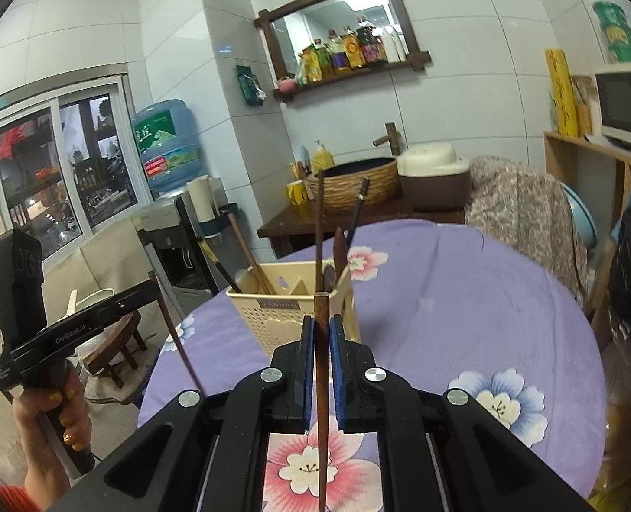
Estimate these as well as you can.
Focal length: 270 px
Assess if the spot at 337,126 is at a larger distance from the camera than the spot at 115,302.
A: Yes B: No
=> A: Yes
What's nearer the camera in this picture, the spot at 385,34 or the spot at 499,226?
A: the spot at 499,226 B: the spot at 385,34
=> A: the spot at 499,226
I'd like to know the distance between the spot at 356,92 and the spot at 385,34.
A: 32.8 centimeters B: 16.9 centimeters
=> A: 32.8 centimeters
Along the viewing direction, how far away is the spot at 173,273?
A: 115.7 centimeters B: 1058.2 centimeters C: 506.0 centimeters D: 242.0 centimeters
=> A: 115.7 centimeters
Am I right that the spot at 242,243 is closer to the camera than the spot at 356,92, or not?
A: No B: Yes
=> B: Yes
